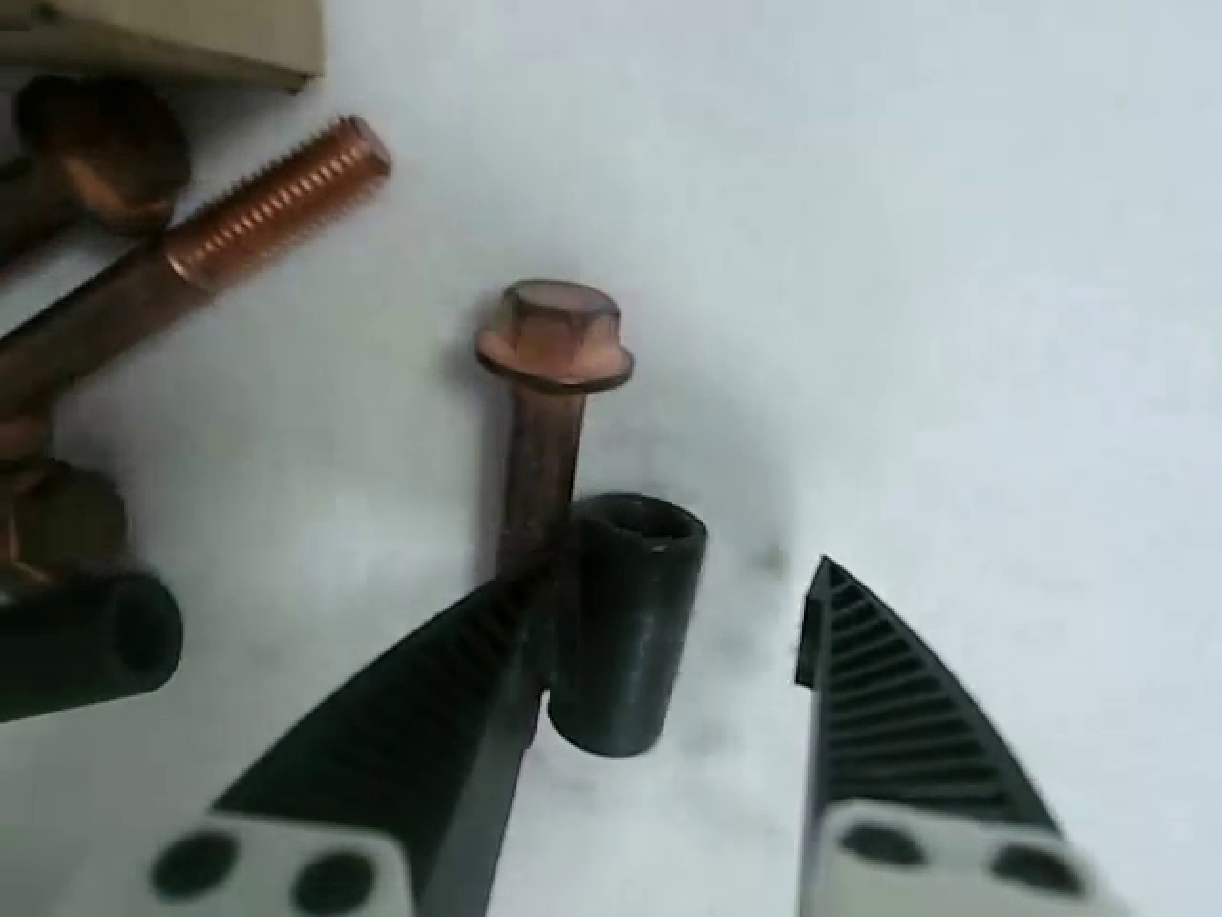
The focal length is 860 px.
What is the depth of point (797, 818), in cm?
16.4
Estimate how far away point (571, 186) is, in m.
0.125
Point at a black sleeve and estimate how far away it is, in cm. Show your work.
Position in the image: (629, 619)
Opposite edges: (608, 757), (644, 496)
Span in the image = √((644 − 608)² + (757 − 496)²) = 263 px
True span ≈ 4.2 cm
Distance from the camera = focal length × true span / span in the image = 860 × 4.2 / 263 = 13.7 cm
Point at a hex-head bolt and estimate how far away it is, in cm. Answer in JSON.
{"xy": [550, 365], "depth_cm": 12.1}
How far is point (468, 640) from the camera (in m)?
0.111
